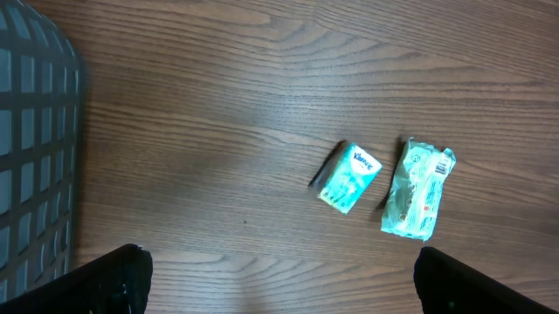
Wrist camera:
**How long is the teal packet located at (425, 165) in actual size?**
Around 11.5 cm, longest side.

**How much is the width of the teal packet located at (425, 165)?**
Something like 6.1 cm.

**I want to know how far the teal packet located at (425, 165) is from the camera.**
About 34.2 cm from the camera.

